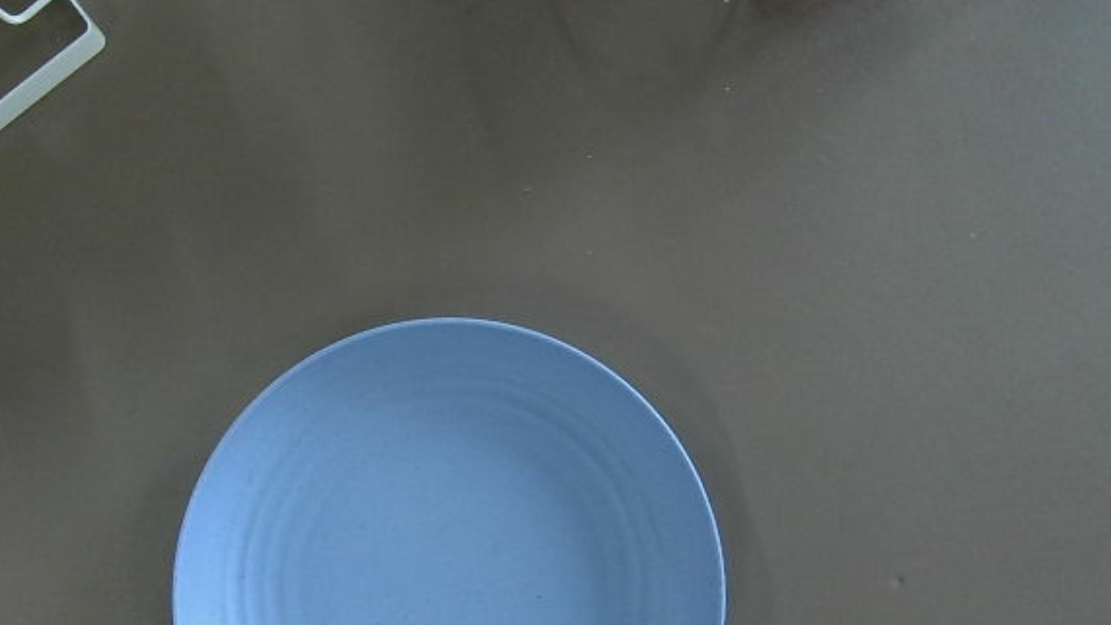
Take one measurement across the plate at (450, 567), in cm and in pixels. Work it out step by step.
True span ~ 22.9 cm
Edge pixels: (174, 596), (724, 596)
Span in pixels = 724 - 174 = 550 px
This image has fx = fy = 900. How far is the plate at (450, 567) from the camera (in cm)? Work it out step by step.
Distance from the camera = focal length * true span / span in pixels = 900 * 22.9 / 550 = 37.5 cm
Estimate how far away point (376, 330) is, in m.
0.380
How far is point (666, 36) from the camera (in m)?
0.414
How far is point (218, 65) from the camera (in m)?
0.418
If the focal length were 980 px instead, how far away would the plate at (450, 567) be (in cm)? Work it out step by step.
Distance from the camera = focal length * true span / span in pixels = 980 * 22.9 / 550 = 40.8 cm
